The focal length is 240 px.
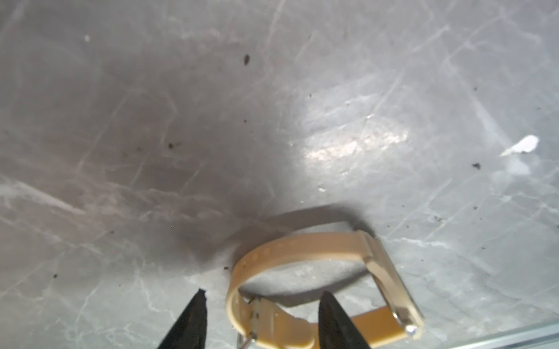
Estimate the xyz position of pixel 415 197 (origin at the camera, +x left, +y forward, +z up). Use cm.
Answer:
(-5.5, 10.4, -0.9)

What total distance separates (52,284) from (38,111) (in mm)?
73

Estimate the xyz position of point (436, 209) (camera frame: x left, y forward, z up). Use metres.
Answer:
(-0.066, 0.109, -0.014)

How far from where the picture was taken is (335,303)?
86 millimetres

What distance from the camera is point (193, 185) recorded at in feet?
0.291

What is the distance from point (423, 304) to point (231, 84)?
14.4 centimetres

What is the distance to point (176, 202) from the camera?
91 millimetres

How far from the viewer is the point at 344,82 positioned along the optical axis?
80 millimetres

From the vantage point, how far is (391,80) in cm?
8.1

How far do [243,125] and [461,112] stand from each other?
0.077 m

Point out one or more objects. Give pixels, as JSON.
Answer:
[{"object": "beige watch", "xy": [301, 248]}]

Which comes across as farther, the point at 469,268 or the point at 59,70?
the point at 469,268

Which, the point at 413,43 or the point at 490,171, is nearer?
the point at 413,43

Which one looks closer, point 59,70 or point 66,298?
point 59,70

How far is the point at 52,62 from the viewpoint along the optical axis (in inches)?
2.57

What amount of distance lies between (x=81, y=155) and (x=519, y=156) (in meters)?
0.162

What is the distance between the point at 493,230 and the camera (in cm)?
11.9

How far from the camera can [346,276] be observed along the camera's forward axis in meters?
0.121
